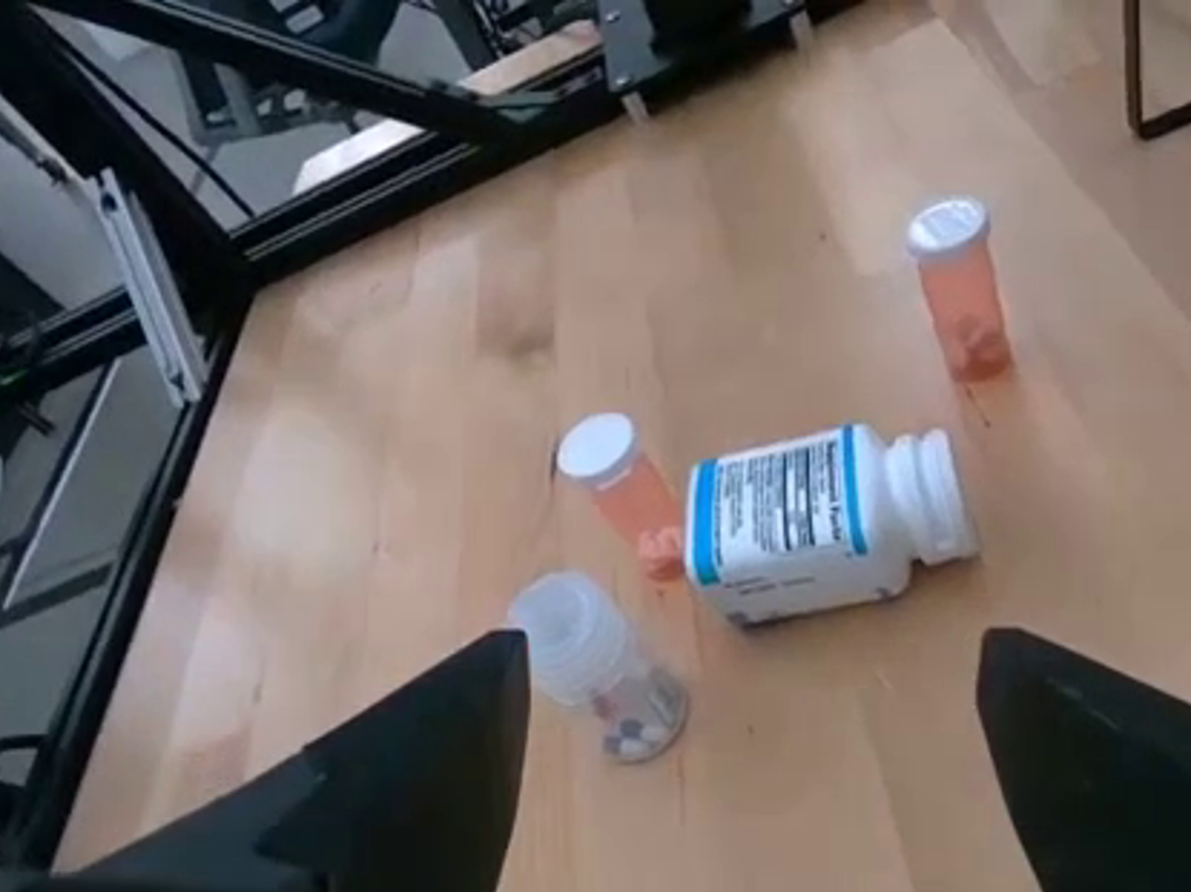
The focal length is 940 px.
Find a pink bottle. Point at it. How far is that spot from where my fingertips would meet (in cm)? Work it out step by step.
Where the fingertips would meet: pixel (776, 676), depth ≈ 10.9 cm
Pink bottle: pixel (951, 228), depth ≈ 29.1 cm
Forward = object depth - fingertip depth = 29.1 - 10.9 = 18.2 cm
Right of the fingertips ≈ 7.2 cm
Down from the fingertips ≈ -10.9 cm
Total distance = √(forward² + right² + down²) = √(18.2² + 7.2² + (-10.9)²) = 22.4 cm
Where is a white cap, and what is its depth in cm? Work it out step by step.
Location: (916, 460)
Edge pixels: (910, 437), (946, 561)
Size in pixels = √((946 - 910)² + (561 - 437)²) = 129 px
Actual size ≈ 3.8 cm
Depth = focal length · actual size / size in pixels = 940 · 3.8 / 129 = 27.7 cm
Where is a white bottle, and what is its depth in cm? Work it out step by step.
Location: (827, 506)
Edge pixels: (688, 556), (955, 489)
Size in pixels = √((955 - 688)² + (556 - 489)²) = 275 px
Actual size ≈ 8.0 cm
Depth = focal length · actual size / size in pixels = 940 · 8.0 / 275 = 27.3 cm
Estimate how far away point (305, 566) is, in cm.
42.6
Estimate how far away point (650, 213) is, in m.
0.50
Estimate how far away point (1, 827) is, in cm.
37.6
